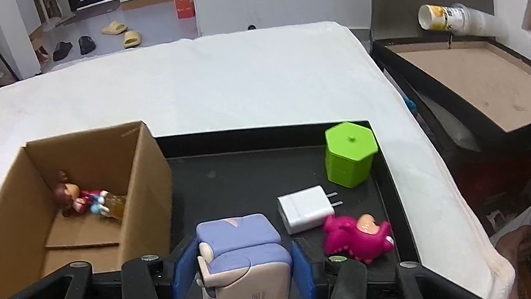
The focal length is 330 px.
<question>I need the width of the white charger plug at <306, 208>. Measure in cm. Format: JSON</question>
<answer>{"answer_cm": 4.8}</answer>
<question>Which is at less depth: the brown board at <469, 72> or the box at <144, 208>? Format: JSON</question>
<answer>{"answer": "box"}</answer>
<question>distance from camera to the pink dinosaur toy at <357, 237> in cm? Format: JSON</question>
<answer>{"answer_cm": 26.3}</answer>
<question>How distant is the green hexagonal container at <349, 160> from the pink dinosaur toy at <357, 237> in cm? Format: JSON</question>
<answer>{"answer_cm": 7.7}</answer>
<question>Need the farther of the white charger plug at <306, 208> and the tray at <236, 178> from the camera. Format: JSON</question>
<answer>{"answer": "tray"}</answer>
